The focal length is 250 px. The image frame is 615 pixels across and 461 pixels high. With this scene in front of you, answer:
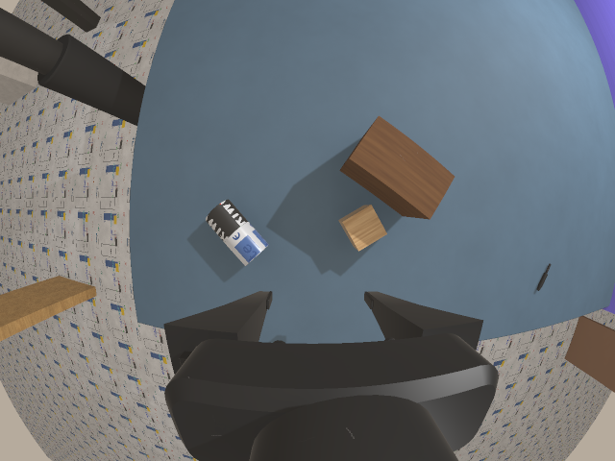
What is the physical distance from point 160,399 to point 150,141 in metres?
1.399

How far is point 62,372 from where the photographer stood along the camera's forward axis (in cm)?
99.7

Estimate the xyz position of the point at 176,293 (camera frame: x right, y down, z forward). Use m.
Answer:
(-0.128, 0.061, 0.219)

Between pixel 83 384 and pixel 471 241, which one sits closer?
pixel 471 241

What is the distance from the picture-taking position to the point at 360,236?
0.186 meters

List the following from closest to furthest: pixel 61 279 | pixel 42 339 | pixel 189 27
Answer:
1. pixel 189 27
2. pixel 61 279
3. pixel 42 339

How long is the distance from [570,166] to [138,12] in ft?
5.870

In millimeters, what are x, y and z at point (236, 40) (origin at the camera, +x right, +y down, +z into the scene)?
(-70, -188, 195)

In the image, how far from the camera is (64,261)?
35.97 inches

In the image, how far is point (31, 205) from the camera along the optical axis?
88.7cm

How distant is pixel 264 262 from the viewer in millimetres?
215

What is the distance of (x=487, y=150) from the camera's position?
20.3cm

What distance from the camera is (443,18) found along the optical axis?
0.188 m

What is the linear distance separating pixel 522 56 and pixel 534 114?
89mm

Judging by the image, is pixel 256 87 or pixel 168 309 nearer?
pixel 256 87

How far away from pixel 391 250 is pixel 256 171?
13.5cm

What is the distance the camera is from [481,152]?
0.203 m
